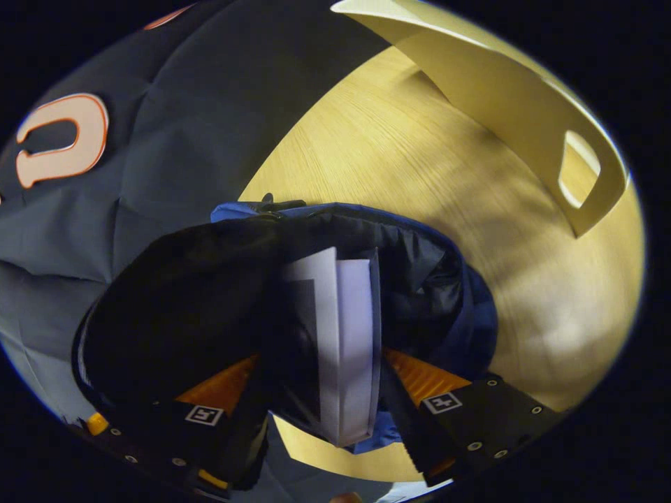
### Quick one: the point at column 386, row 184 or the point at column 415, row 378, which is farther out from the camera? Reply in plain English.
The point at column 386, row 184 is the more distant one.

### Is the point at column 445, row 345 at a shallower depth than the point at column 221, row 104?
yes

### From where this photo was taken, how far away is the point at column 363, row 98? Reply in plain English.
Maybe 282 millimetres.

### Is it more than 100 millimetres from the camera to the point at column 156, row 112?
yes

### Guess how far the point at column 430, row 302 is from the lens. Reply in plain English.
Maybe 179 millimetres.

